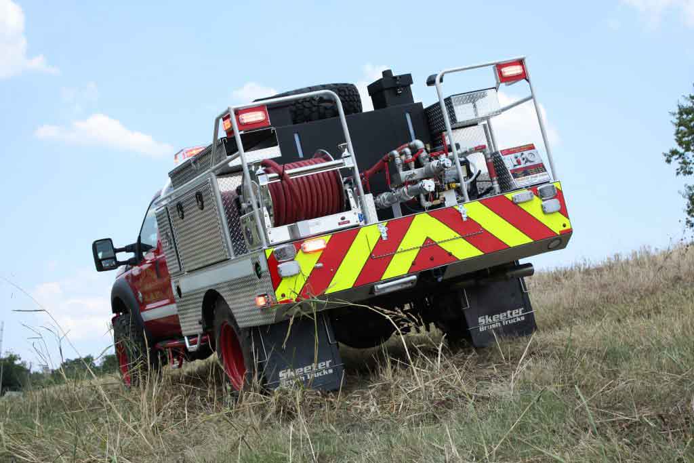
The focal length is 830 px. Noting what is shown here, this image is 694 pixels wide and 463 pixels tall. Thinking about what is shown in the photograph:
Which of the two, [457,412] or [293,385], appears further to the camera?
[293,385]

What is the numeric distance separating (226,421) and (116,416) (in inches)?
40.6

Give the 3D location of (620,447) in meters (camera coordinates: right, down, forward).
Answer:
(1.27, 1.00, 3.85)

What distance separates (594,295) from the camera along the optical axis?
33.5ft

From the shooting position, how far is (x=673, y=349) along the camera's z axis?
5523 mm

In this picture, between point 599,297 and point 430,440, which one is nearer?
point 430,440

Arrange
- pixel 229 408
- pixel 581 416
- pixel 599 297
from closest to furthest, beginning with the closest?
pixel 581 416 < pixel 229 408 < pixel 599 297

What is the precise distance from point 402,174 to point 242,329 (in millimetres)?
1901

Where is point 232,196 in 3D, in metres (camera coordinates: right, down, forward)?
(-1.01, -0.30, 7.30)

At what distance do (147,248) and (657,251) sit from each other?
809cm

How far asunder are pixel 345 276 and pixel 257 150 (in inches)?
58.6

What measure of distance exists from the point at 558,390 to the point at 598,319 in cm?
388

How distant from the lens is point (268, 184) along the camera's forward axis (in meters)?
6.65

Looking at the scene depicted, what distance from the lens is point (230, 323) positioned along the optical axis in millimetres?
7328

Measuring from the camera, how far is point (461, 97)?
313 inches

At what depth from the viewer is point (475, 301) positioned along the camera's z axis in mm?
7711

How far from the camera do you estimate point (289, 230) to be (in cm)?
661

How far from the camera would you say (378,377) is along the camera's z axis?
7.32 m

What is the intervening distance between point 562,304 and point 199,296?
4550 mm

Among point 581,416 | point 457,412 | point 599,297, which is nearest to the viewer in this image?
point 581,416

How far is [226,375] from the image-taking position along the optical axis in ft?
26.6

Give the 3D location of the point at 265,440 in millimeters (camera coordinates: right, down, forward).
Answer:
(-499, 1279, 5070)
